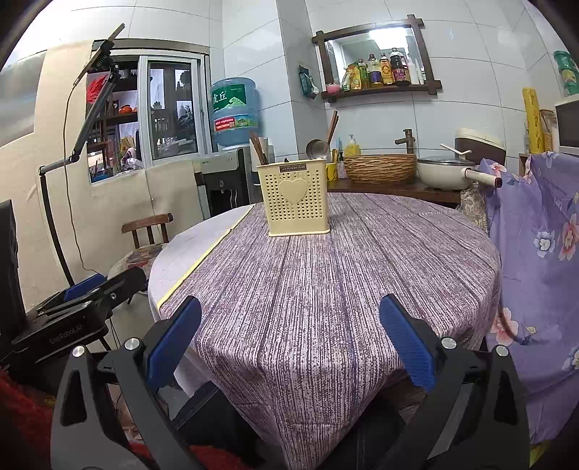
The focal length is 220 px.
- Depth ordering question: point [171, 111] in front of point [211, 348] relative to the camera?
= No.
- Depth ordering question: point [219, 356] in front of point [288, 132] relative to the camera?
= Yes.
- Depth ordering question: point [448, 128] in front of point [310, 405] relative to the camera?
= No.
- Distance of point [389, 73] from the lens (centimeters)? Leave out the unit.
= 94.2
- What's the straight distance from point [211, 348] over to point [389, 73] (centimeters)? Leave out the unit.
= 143.5
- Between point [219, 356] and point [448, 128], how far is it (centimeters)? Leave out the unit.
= 144.1
